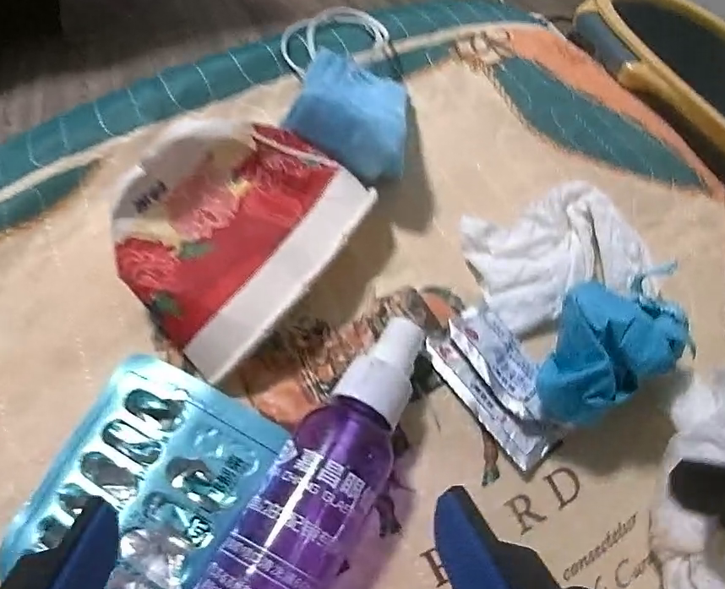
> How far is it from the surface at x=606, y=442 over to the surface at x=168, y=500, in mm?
roughly 153 millimetres
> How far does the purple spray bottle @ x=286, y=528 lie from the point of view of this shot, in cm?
roughly 12 centimetres
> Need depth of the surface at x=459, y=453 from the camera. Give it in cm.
roughly 17 centimetres
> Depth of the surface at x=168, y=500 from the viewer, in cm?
roughly 14 centimetres
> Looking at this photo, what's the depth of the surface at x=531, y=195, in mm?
roughly 230 millimetres
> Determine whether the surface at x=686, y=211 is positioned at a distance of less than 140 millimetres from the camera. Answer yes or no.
no
